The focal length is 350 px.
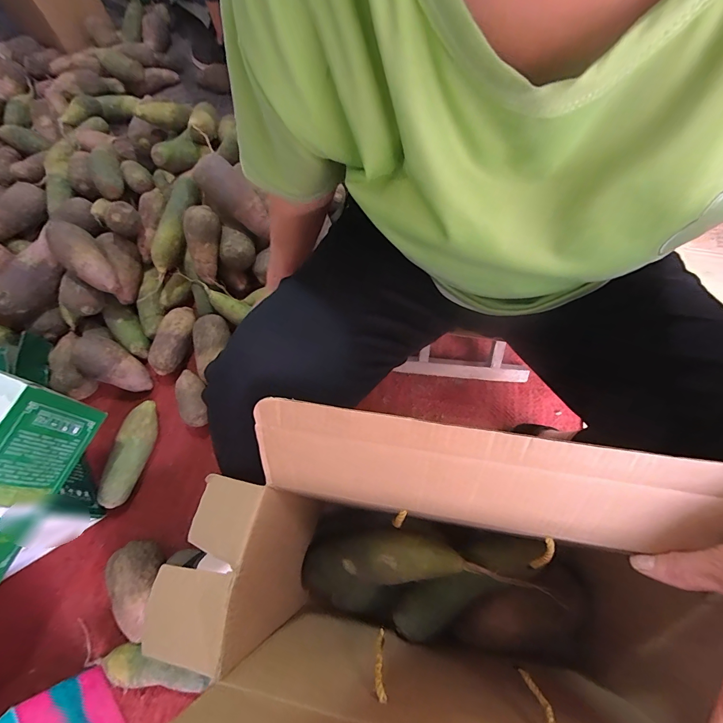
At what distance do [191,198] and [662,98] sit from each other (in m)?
0.767

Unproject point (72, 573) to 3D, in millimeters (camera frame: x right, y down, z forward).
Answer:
(-492, 367, 590)

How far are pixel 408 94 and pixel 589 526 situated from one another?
0.955ft

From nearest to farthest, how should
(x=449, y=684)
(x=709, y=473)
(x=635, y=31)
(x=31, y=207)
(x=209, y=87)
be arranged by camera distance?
(x=635, y=31)
(x=709, y=473)
(x=449, y=684)
(x=31, y=207)
(x=209, y=87)

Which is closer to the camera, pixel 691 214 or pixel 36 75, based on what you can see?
pixel 691 214

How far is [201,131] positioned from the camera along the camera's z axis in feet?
2.488

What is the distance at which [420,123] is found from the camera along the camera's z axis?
20.2 cm

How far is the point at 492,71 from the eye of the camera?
0.542 feet

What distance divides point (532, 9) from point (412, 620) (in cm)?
47.6

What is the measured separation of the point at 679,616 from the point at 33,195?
132.4 cm

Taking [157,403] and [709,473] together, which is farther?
[157,403]

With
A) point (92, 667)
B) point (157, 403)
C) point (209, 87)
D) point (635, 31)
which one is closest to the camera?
point (635, 31)

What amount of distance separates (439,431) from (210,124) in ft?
3.068

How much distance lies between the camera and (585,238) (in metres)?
0.241

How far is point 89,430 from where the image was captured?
0.559m

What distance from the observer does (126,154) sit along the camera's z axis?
0.928 meters

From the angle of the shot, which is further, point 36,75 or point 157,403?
point 36,75

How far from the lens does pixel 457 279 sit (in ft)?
1.109

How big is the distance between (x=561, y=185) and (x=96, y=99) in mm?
1381

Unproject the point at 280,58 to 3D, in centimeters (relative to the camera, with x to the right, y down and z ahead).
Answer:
(-4.8, -18.1, 22.3)

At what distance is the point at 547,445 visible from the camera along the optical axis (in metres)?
0.206

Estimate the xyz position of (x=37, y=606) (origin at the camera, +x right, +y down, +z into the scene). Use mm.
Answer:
(-518, 397, 553)

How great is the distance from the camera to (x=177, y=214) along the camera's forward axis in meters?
0.738
